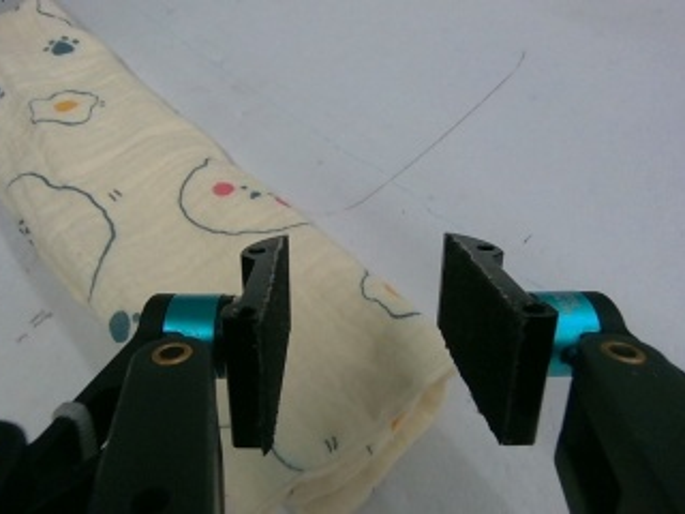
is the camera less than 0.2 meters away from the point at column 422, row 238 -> Yes.
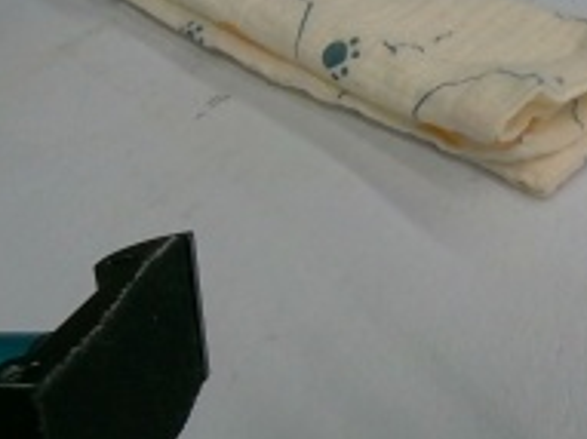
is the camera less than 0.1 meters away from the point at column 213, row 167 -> No.
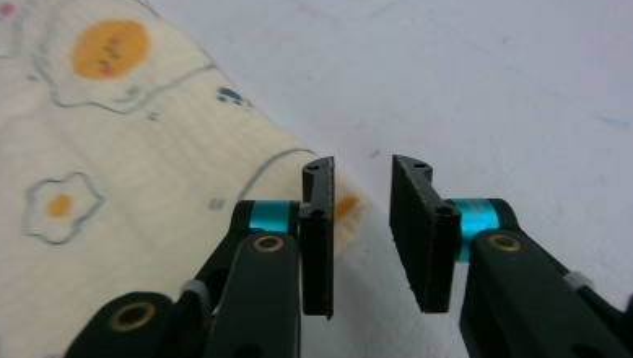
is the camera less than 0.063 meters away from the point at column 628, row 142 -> No.
